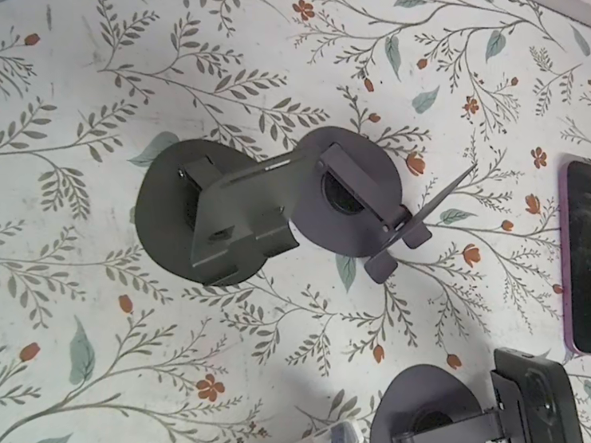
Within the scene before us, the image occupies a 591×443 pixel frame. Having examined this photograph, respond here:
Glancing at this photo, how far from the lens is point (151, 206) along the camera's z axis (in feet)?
1.060

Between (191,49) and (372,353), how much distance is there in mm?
214

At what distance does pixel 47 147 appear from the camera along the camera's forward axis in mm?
317

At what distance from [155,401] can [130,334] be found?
37mm

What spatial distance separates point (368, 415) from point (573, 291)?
190 mm

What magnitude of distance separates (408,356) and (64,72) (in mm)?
261

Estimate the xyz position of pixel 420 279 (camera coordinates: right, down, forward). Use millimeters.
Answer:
(87, 38, 361)

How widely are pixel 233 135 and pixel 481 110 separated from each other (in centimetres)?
19.8

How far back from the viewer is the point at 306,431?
0.313 meters

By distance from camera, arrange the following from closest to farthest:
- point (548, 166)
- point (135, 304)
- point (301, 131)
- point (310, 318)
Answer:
point (135, 304) → point (310, 318) → point (301, 131) → point (548, 166)

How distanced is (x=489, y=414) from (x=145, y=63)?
29.4cm

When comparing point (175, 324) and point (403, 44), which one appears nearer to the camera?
point (175, 324)

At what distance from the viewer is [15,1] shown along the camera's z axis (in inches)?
13.18

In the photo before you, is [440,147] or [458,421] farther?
[440,147]

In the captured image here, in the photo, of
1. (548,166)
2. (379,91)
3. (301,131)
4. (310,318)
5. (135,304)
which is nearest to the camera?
(135,304)

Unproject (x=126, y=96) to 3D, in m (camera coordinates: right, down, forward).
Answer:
(-0.097, -0.067, 0.338)

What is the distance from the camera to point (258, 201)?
0.844 ft

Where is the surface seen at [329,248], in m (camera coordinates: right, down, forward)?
(0.023, 0.018, 0.346)

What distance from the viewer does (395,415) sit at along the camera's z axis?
0.329 meters

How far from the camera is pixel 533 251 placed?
1.293 feet

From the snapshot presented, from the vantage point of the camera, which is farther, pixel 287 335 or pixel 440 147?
pixel 440 147

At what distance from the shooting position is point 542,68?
44.6 centimetres

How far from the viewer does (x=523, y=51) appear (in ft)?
1.457
